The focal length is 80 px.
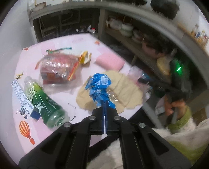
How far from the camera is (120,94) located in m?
0.246

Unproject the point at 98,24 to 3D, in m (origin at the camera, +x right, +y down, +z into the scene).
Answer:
(-0.088, -0.875, 0.972)

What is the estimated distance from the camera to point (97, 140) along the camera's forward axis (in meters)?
0.176

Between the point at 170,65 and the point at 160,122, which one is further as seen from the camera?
the point at 160,122

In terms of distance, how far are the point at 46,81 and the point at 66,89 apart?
0.095 metres

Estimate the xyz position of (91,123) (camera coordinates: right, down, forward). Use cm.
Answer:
(-1.4, 4.1, 7.3)

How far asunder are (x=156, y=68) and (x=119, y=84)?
55.3cm

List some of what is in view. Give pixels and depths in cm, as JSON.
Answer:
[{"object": "crumpled blue wrapper", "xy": [99, 87], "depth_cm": 12.9}, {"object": "beige cloth", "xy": [128, 89], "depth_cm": 26.0}, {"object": "green bottle", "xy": [45, 101], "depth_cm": 15.3}]

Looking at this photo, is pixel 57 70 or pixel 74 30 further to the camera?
pixel 74 30

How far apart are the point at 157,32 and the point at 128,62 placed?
2.033 ft

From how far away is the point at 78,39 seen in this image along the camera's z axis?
1.479ft

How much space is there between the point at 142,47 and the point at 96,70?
25.53 inches

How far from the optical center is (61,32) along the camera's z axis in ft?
3.595

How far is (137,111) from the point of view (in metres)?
0.252

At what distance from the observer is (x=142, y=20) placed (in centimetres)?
45.3

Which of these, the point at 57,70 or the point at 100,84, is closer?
the point at 100,84

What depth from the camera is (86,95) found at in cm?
25.1

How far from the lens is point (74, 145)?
0.143ft
